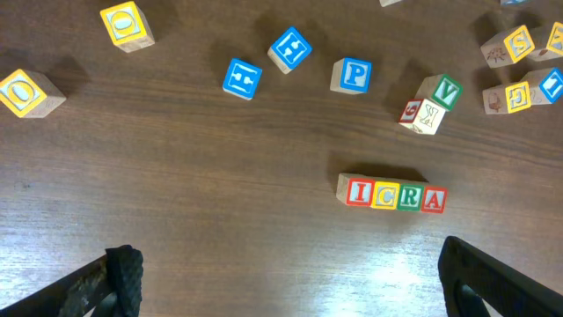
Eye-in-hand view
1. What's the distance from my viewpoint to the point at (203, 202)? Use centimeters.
The camera is 31.1 cm from the point at (203, 202).
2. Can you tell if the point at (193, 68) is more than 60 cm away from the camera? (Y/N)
N
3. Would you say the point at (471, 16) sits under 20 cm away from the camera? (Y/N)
N
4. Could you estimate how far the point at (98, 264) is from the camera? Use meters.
I'd say 0.075 m.
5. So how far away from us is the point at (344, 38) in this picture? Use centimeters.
It's 31.2 cm away.
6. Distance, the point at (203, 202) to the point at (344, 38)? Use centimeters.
I'd say 23.6 cm.
